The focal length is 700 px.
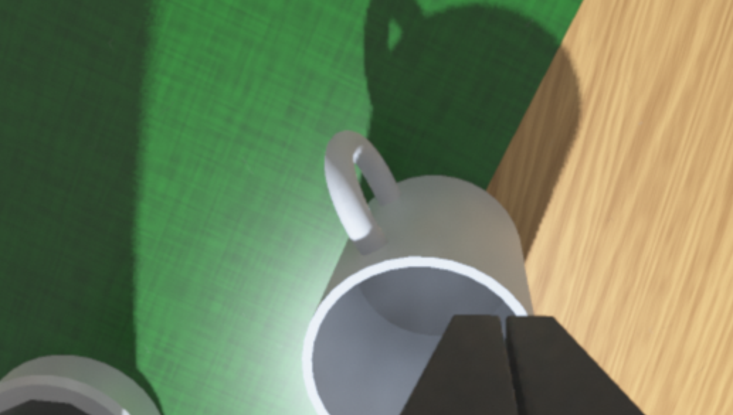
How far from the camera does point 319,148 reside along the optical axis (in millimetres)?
304

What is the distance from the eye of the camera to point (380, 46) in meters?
0.285

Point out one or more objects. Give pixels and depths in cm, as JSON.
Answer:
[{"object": "mug", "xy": [407, 302], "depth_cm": 31.7}]

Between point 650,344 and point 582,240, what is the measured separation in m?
0.061

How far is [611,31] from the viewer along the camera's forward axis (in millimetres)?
270

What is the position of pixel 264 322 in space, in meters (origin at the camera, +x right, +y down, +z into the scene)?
(-0.046, 0.053, 0.335)

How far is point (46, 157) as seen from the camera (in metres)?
0.323

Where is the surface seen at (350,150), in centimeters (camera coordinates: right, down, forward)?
(-0.5, -1.9, 24.0)

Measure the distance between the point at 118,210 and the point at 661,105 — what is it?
0.241 meters

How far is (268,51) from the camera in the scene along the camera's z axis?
0.961ft

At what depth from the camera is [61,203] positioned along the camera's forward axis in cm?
32.9

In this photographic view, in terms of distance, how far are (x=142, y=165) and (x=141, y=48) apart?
0.167 feet

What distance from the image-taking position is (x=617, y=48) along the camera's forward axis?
0.893 feet

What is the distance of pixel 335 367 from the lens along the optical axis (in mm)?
260
